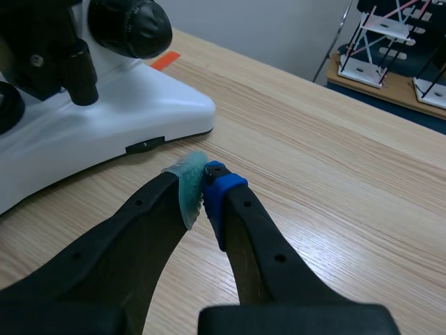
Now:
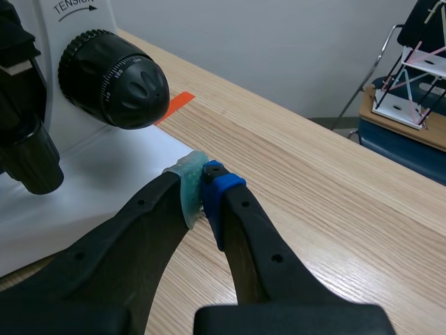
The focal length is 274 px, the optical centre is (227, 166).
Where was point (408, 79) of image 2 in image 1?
[368, 43]
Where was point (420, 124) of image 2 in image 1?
[380, 83]
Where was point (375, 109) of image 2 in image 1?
[340, 72]
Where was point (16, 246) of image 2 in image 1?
[63, 154]
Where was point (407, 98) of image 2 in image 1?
[368, 61]
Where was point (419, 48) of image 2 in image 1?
[374, 13]
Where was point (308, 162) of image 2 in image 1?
[280, 100]
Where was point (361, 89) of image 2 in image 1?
[328, 57]
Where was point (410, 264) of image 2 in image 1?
[361, 164]
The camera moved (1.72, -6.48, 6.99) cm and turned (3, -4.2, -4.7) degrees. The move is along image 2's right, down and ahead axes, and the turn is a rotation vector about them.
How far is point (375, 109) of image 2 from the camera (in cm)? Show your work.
Match in image 1: (340, 72)
Lens distortion: small
With the camera's turn undone = (340, 72) rotated by (-3, 4.2, 4.7) degrees = (369, 95)
Parallax in y = 95 - 109 = -14 px
Pixels from centre = 95 - 166 = -71 px
Depth = (focal length * move down - pixels from centre * move ahead) / parallax = (274 * (-6.48) - (-71) * 6.99) / (-14) = (-1775.52 - (-496.29)) / (-14) = -1279.23 / (-14) = 91.4 cm
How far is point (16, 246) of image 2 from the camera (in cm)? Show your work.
Match in image 1: (63, 154)
Lens distortion: small
With the camera's turn undone = (63, 154) rotated by (-3, 4.2, 4.7) degrees = (90, 156)
Parallax in y = 156 - 246 = -90 px
Pixels from centre = 156 - 166 = -10 px
Depth = (focal length * move down - pixels from centre * move ahead) / parallax = (274 * (-6.48) - (-10) * 6.99) / (-90) = (-1775.52 - (-69.9)) / (-90) = -1705.62 / (-90) = 19.0 cm
